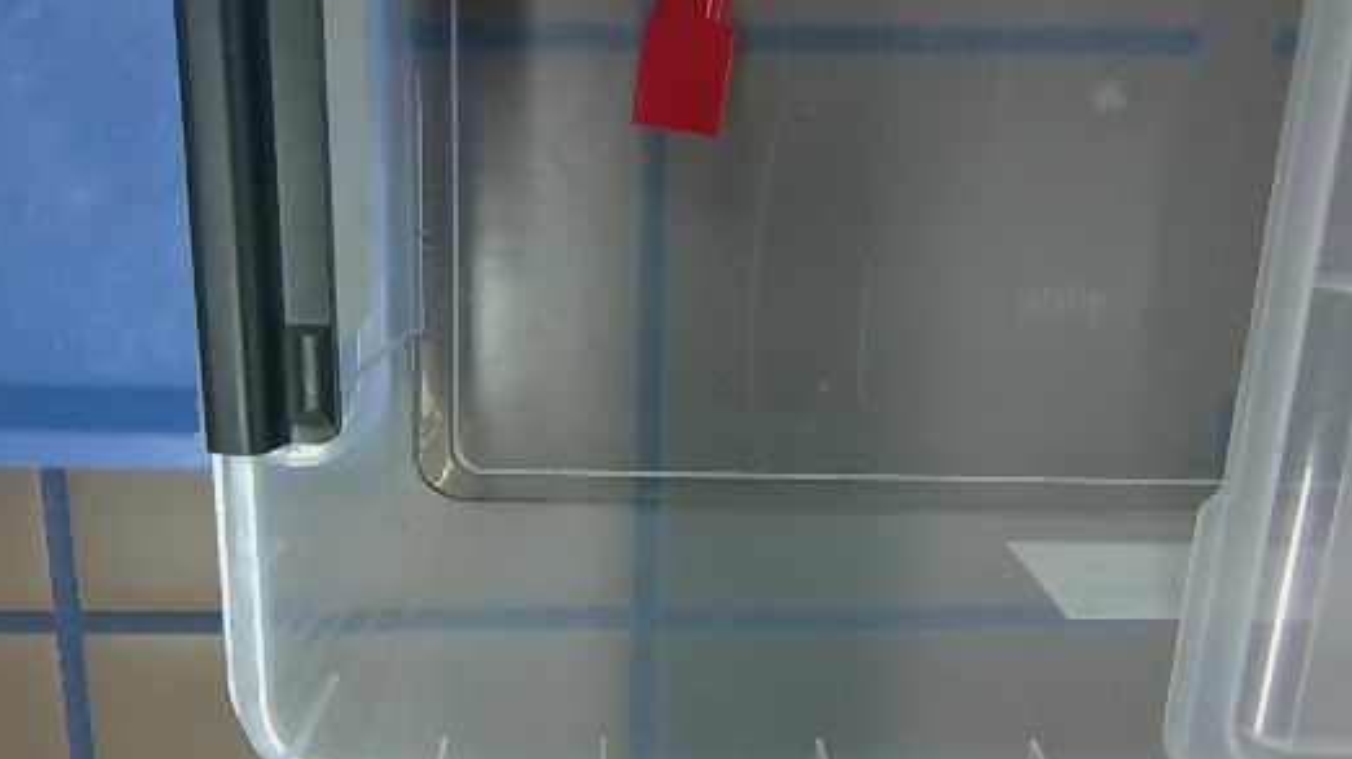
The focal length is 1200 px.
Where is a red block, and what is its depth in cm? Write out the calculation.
Pixel: (687, 58)
Opposite edges: (642, 39), (732, 53)
Span in the image = √((732 − 642)² + (53 − 39)²) = 91 px
Physical span ≈ 3.1 cm
Distance from the camera = focal length × physical span / span in the image = 1200 × 3.1 / 91 = 40.9 cm
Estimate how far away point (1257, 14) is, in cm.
45.0
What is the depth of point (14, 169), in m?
0.452
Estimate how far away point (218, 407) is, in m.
0.296
